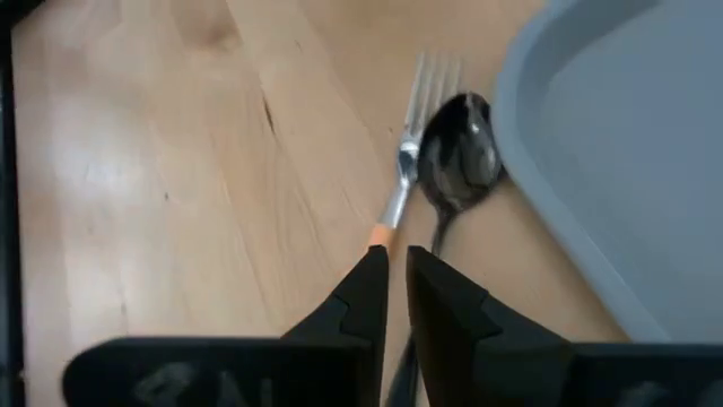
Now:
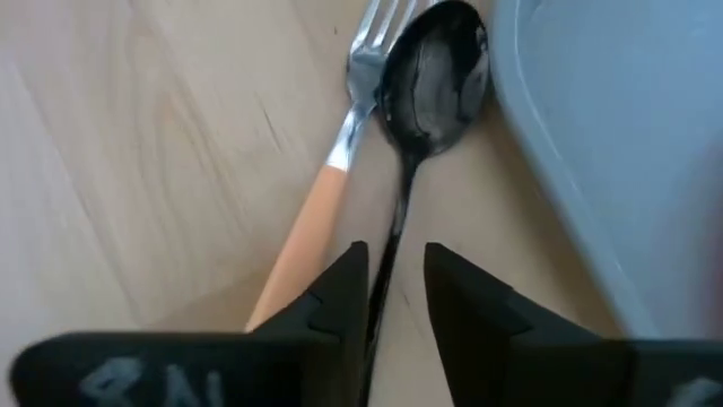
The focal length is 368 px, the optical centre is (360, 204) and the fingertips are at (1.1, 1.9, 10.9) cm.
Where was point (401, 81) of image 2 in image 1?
[432, 155]
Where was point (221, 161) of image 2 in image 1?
[316, 224]
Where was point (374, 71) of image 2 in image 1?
[414, 150]
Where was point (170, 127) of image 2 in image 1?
[289, 205]
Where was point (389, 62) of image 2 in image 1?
[423, 142]
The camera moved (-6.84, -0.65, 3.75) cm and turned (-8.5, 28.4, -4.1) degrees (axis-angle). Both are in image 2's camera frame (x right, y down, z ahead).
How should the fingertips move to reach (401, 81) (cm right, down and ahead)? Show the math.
Match in image 1: (432, 155)
Lens distortion: small
Without the rotation = (432, 155) rotated by (8.5, -28.4, 4.1) degrees = (250, 94)
Disparity in x = 250 - 401 = -151 px
Pixels from centre = 250 - 360 = -110 px
Depth = (focal length * move right - pixels from centre * move ahead) / disparity = (368 * (-6.84) - (-110) * 3.75) / (-151) = (-2517.12 - (-412.5)) / (-151) = -2104.62 / (-151) = 13.9 cm
Right of the camera = (x - centre x) * depth / focal length = (401 - 360) * 13.9 / 368 = 1.5 cm
Down from the camera = (y - centre y) * depth / focal length = (81 - 204) * 13.9 / 368 = -4.6 cm
Offset = (right, down, depth) - fingertips = (1.5, -4.6, 13.9) - (1.1, 1.9, 10.9) = (0.4, -6.5, 3.0) cm
Would closing now pinch that exact spot? no
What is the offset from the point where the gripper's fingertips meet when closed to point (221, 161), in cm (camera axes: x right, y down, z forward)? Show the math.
Match in image 1: (316, 224)
Lens distortion: small
Without the rotation = (316, 224) rotated by (8.5, -28.4, 4.1) degrees = (100, 155)
Disparity in x = 100 - 221 = -121 px
Pixels from centre = 100 - 360 = -260 px
Depth = (focal length * move right - pixels from centre * move ahead) / disparity = (368 * (-6.84) - (-260) * 3.75) / (-121) = (-2517.12 - (-975)) / (-121) = -1542.12 / (-121) = 12.7 cm
Right of the camera = (x - centre x) * depth / focal length = (221 - 360) * 12.7 / 368 = -4.8 cm
Down from the camera = (y - centre y) * depth / focal length = (161 - 204) * 12.7 / 368 = -1.5 cm
Offset = (right, down, depth) - fingertips = (-4.8, -1.5, 12.7) - (1.1, 1.9, 10.9) = (-5.9, -3.4, 1.8) cm
Would closing now pinch that exact spot? no
